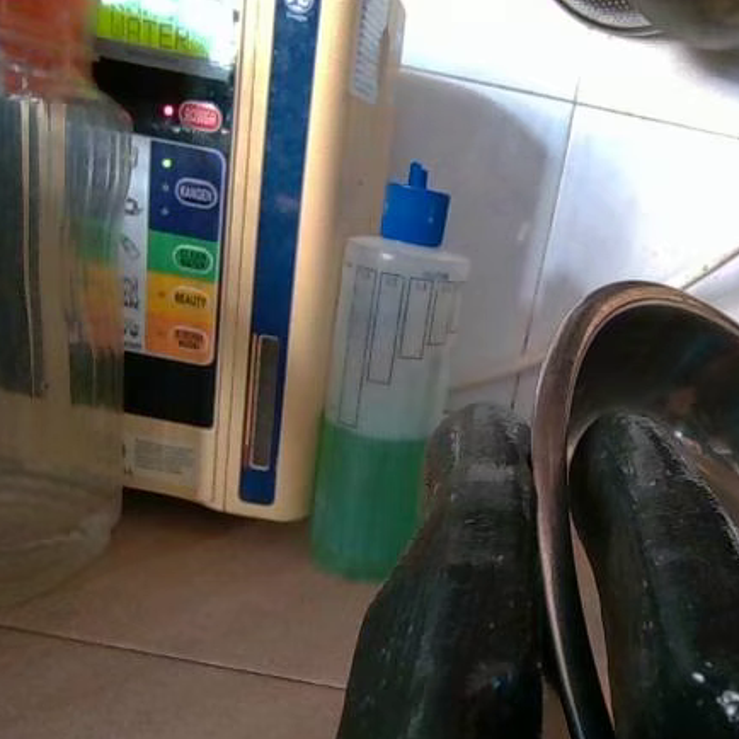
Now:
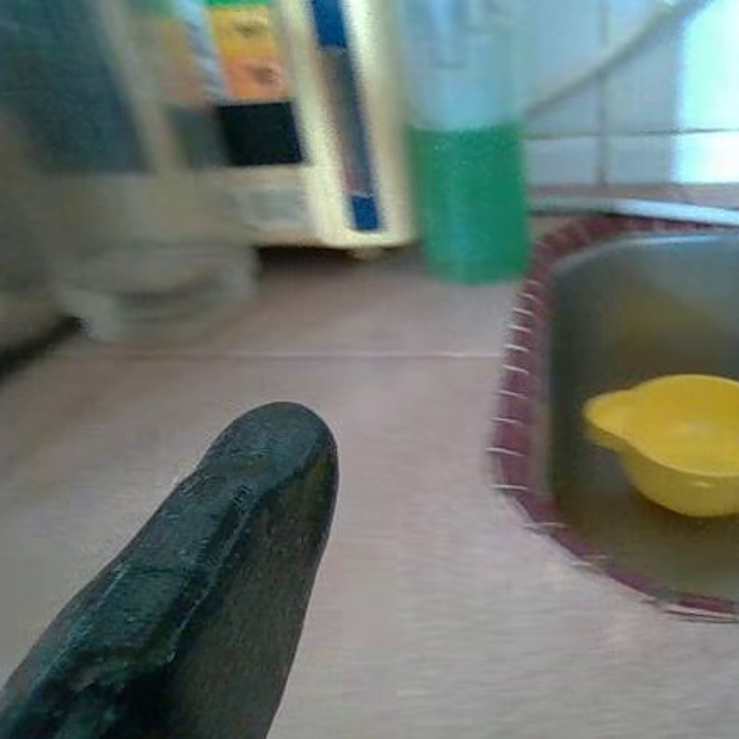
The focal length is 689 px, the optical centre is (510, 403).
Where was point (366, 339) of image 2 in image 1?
[219, 636]
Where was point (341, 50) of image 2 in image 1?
[273, 338]
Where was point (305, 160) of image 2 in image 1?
[207, 423]
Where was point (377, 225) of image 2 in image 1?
[265, 499]
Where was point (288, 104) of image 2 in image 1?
[204, 369]
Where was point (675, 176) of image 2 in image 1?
hidden
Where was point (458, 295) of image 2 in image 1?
[333, 589]
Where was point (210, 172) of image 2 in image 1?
[102, 412]
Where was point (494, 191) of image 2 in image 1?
[394, 495]
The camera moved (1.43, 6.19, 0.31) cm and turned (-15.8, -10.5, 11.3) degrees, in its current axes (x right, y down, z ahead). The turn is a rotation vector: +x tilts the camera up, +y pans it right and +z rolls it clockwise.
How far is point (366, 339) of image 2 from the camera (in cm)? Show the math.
In image 1: (219, 636)
Lens distortion: small
With the camera's turn undone = (219, 636) rotated by (15.8, 10.5, -11.3) degrees = (398, 466)
Parallax in y = 466 - 339 = 127 px
Pixels from centre = 466 - 403 = 63 px
Depth = (focal length · move down - pixels from centre · move ahead) / parallax = (689 · 6.19 - 63 · 0.31) / 127 = (4264.91 - 19.53) / 127 = 4245.38 / 127 = 33.4 cm
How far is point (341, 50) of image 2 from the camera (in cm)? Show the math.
In image 1: (273, 338)
Lens distortion: small
With the camera's turn undone = (273, 338) rotated by (15.8, 10.5, -11.3) degrees = (371, 182)
Parallax in y = 182 - 50 = 132 px
Pixels from centre = 182 - 403 = -221 px
Depth = (focal length · move down - pixels from centre · move ahead) / parallax = (689 · 6.19 - (-221) · 0.31) / 132 = (4264.91 - (-68.51)) / 132 = 4333.42 / 132 = 32.8 cm
